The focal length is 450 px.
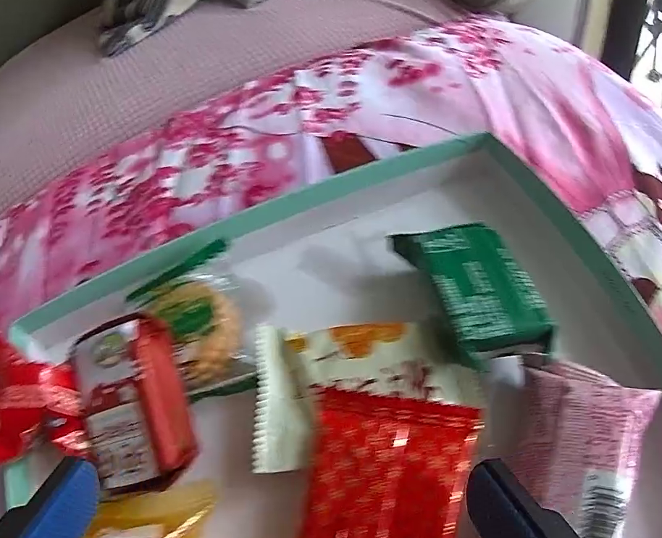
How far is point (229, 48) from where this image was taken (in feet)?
1.290

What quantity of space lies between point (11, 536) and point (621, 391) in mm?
190

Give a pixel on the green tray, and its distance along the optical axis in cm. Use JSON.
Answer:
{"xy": [620, 287], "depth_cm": 17.6}

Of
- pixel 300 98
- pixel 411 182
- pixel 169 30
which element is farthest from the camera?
pixel 169 30

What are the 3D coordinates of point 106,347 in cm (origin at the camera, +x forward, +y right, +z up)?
(16.1, -9.0, -3.0)

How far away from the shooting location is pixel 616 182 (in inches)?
9.59

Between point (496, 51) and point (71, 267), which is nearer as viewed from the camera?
point (71, 267)

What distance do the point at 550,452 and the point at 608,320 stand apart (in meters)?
0.082

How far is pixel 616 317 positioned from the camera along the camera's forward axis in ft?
0.584

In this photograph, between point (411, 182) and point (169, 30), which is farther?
point (169, 30)

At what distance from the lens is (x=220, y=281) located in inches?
8.51

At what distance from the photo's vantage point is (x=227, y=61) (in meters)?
0.383

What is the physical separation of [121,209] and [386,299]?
19.5 cm

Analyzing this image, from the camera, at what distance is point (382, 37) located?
0.400m

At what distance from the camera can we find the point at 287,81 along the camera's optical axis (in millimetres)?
345

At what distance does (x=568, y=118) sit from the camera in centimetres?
28.2

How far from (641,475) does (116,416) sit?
223 millimetres

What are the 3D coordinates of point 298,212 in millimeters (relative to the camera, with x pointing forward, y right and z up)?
(231, -17, 30)
